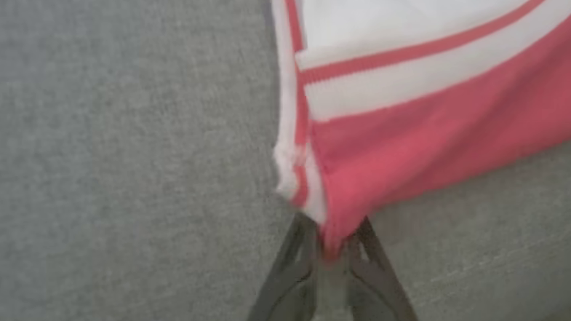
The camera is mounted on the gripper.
The camera sees point (423, 111) at a depth of 97 mm.
The z-distance from the camera to point (179, 137) is 105 mm.
The range from the camera to point (226, 26) is 115 mm.
